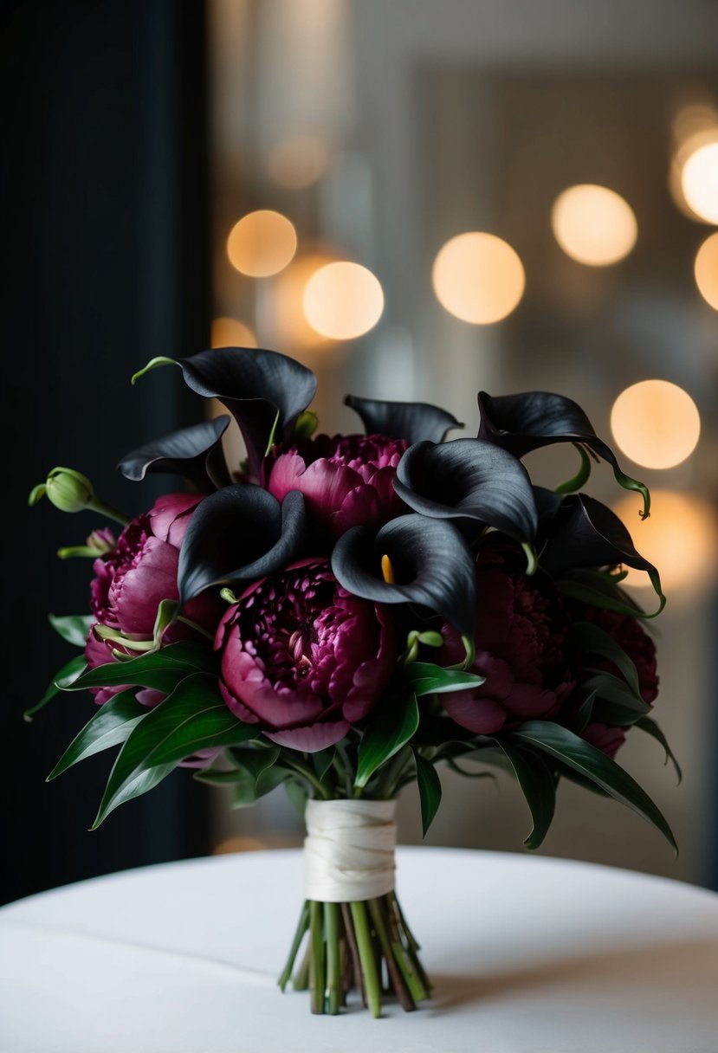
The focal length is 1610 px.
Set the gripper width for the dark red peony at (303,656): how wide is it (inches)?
3.5 inches.
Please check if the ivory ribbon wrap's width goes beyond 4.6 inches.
No.
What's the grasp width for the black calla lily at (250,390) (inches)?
3.3 inches.
